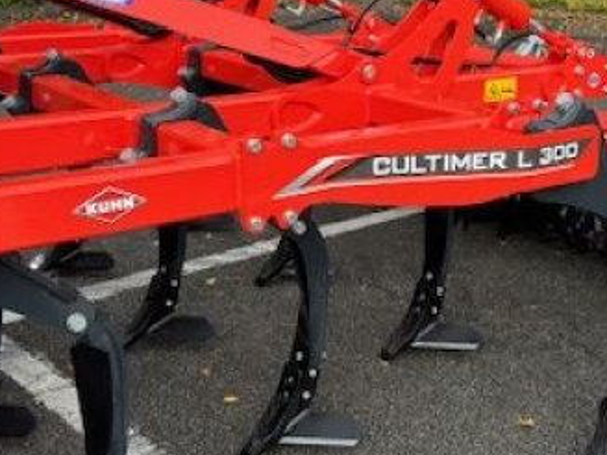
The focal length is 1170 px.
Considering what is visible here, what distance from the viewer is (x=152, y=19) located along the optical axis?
3.57 meters

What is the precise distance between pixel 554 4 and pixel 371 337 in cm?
1038

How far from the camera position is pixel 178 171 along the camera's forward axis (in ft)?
10.2

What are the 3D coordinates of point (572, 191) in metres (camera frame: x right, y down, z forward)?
(0.88, -0.12, 3.80)

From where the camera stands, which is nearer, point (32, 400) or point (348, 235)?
point (32, 400)

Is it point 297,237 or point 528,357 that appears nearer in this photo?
point 297,237

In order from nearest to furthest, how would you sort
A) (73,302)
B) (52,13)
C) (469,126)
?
(73,302)
(469,126)
(52,13)

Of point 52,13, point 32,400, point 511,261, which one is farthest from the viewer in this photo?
point 52,13

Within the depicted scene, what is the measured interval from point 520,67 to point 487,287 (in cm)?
110

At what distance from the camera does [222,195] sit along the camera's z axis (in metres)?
3.19

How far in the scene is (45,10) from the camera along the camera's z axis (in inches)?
572

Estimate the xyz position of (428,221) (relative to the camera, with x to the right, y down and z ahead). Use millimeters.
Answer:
(516, -27, 4811)

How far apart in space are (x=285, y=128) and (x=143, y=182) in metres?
1.06

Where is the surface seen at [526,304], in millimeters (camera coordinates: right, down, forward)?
(1011, 347, 5274)

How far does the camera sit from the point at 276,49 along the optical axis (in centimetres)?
395

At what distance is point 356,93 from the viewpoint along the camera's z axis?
13.4 ft

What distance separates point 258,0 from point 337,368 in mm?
1804

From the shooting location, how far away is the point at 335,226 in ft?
21.2

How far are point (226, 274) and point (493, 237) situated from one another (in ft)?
4.77

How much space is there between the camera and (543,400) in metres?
4.34

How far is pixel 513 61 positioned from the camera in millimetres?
5158

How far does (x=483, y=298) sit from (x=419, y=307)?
0.60 metres
